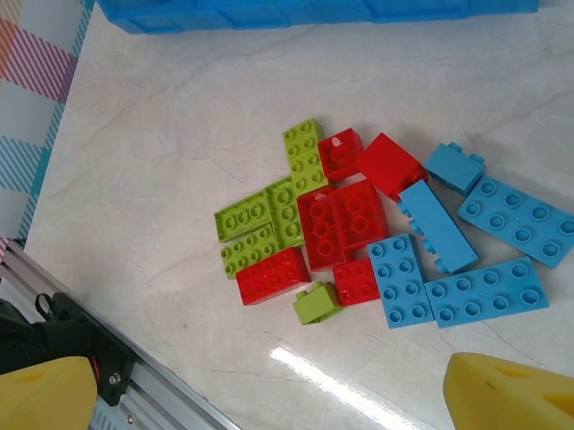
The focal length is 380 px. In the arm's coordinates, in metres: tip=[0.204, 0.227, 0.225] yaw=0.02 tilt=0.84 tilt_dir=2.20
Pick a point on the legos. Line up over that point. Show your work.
Legos: at (343, 216)
Where the gripper would land: (429, 330)
Offset right in the image ≈ -0.052 m
Offset up in the image ≈ 0.087 m
Image right, in the arm's axes = (cos(yaw), sin(yaw)) = (cos(0.02), sin(0.02)) = (1.000, 0.020)
Image up, in the arm's axes = (-sin(yaw), cos(yaw)) = (-0.020, 1.000)
Move = offset right × image right + offset up × image up = -0.052 × (1.000, 0.020) + 0.087 × (-0.020, 1.000) = (-0.054, 0.086) m
Target = tip + move = (0.204, 0.227) + (-0.054, 0.086) = (0.150, 0.313) m
Length of the move = √((-0.054)² + 0.086²) = 0.102 m
Lined up before the move (within 0.02 m)? 0.102 ≥ 0.02, so no
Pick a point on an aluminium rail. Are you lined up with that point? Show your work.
Aluminium rail: at (151, 394)
Where the gripper would land: (429, 330)
Offset right in the image ≈ -0.300 m
Offset up in the image ≈ -0.077 m
Image right, in the arm's axes = (cos(yaw), sin(yaw)) = (cos(0.02), sin(0.02)) = (1.000, 0.020)
Image up, in the arm's axes = (-sin(yaw), cos(yaw)) = (-0.020, 1.000)
Move = offset right × image right + offset up × image up = -0.300 × (1.000, 0.020) + (-0.077) × (-0.020, 1.000) = (-0.298, -0.083) m
Target = tip + move = (0.204, 0.227) + (-0.298, -0.083) = (-0.094, 0.144) m
Length of the move = √((-0.298)² + (-0.083)²) = 0.309 m
Lined up (within 0.02 m)? 0.309 ≥ 0.02, so no
